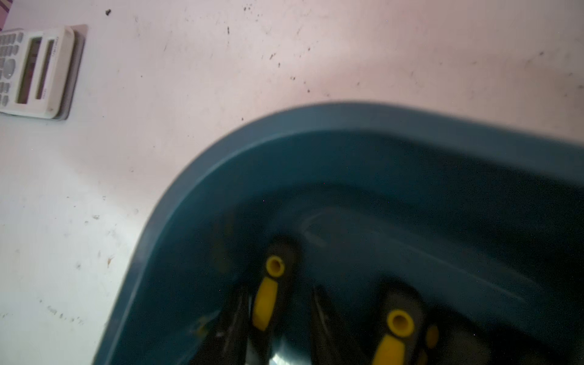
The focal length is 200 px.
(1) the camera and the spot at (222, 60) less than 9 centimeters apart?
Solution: no
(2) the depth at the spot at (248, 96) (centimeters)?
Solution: It's about 12.3 centimeters away.
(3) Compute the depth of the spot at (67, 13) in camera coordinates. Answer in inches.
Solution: Depth: 7.7 inches.
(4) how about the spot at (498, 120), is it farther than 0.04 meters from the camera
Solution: yes
